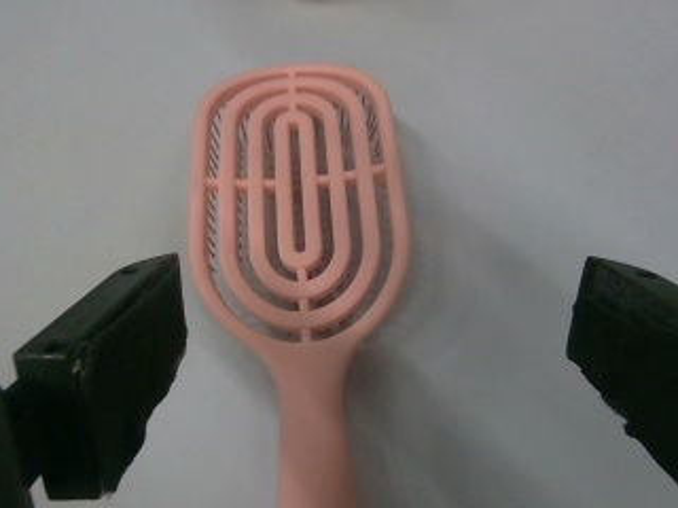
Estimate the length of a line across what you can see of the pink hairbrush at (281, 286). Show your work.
True span ≈ 6.5 cm
Edge pixels: (198, 286), (399, 286)
Apparent span = 399 − 198 = 201 px
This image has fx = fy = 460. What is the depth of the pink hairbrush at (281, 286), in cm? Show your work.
Depth = focal length × true span / apparent span = 460 × 6.5 / 201 = 14.9 cm
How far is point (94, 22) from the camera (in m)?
0.234
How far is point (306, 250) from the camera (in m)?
0.151
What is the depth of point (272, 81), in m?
0.180
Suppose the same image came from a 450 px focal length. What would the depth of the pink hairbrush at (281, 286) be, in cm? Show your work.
Depth = focal length × true span / apparent span = 450 × 6.5 / 201 = 14.6 cm
